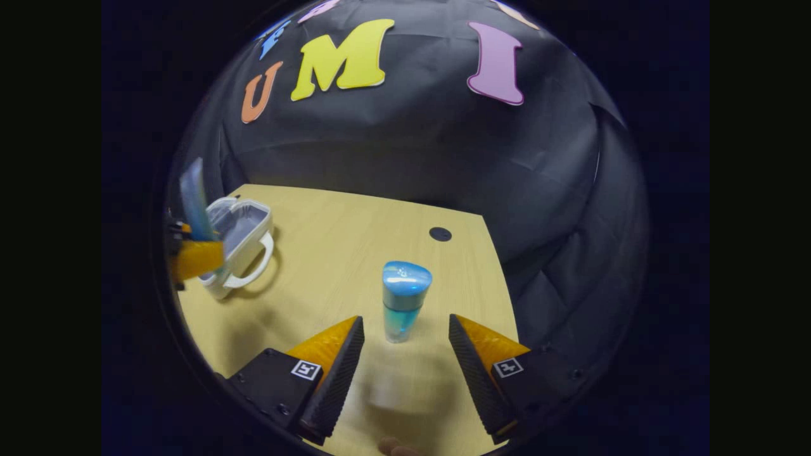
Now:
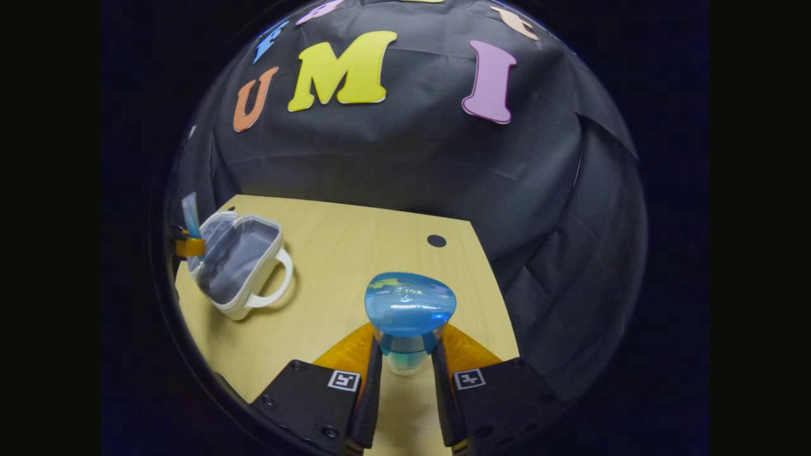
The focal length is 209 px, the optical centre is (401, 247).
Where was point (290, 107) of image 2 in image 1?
[293, 97]
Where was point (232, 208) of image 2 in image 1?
[237, 196]
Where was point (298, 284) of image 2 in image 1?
[281, 269]
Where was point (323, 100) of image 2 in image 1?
[323, 87]
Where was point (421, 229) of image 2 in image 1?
[424, 221]
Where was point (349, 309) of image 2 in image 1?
[325, 301]
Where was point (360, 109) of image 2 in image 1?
[360, 93]
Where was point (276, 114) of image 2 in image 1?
[280, 105]
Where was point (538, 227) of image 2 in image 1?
[558, 225]
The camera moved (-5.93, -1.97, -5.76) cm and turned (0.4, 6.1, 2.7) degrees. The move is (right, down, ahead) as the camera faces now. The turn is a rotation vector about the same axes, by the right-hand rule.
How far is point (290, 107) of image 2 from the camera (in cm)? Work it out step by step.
In image 1: (293, 97)
Lens distortion: too large to triangulate
Depth ≈ 46.2 cm
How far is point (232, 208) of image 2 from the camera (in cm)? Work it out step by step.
In image 1: (237, 196)
Lens distortion: too large to triangulate
Depth ≈ 59.5 cm
